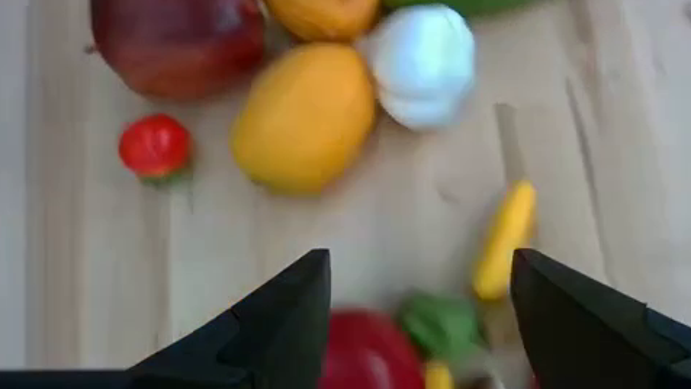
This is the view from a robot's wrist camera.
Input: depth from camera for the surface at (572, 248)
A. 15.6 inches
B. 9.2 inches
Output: B
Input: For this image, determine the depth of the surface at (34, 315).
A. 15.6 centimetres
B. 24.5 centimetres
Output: B
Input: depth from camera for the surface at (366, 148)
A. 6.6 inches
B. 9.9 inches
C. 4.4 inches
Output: B
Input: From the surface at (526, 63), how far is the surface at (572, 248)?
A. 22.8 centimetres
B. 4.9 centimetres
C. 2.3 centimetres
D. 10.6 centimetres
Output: D
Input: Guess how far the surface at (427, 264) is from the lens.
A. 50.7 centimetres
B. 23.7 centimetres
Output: B
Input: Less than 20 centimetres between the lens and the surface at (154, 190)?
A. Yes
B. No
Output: B
